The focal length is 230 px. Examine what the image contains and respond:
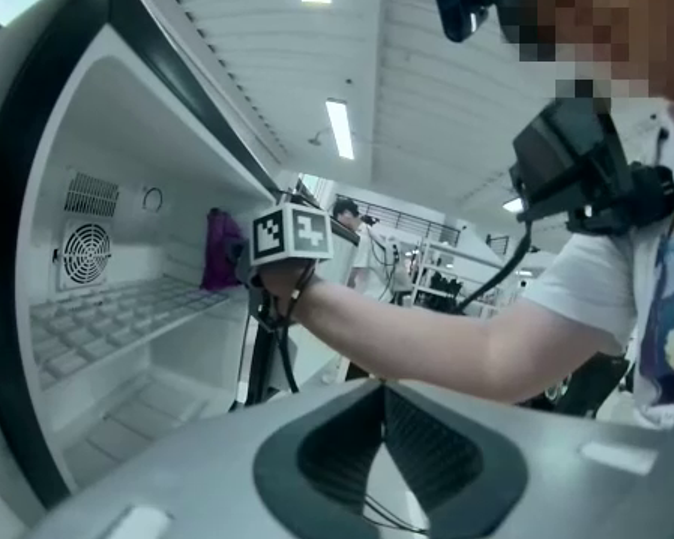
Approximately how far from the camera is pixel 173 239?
0.376 meters

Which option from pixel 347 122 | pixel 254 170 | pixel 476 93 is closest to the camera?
pixel 254 170

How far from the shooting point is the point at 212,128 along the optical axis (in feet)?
0.502

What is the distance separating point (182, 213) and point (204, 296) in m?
0.153

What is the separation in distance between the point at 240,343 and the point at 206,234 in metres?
0.197

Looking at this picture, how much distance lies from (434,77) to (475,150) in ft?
3.664

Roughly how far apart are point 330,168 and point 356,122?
1529mm

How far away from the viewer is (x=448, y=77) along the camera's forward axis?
1.341 metres

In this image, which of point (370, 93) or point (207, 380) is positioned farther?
point (370, 93)

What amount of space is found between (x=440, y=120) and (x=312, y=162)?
2618mm

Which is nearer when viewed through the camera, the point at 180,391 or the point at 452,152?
the point at 180,391

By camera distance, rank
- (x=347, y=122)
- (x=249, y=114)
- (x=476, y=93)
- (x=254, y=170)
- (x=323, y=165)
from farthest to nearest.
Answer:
(x=323, y=165)
(x=249, y=114)
(x=347, y=122)
(x=476, y=93)
(x=254, y=170)

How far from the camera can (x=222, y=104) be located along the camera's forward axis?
2.416 m

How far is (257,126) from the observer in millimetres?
3135

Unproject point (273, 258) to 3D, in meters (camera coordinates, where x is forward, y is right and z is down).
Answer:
(0.251, -0.070, -0.012)

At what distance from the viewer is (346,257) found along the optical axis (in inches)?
26.03

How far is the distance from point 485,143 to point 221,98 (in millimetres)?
3141

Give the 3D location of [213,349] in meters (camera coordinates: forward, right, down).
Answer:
(0.391, -0.229, 0.143)

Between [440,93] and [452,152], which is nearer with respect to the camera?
[440,93]

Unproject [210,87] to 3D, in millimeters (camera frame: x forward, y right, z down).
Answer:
(2104, -1533, -2058)

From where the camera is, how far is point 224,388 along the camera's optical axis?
0.400 metres

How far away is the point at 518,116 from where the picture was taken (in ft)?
4.411

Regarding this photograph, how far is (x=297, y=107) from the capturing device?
2.530 m
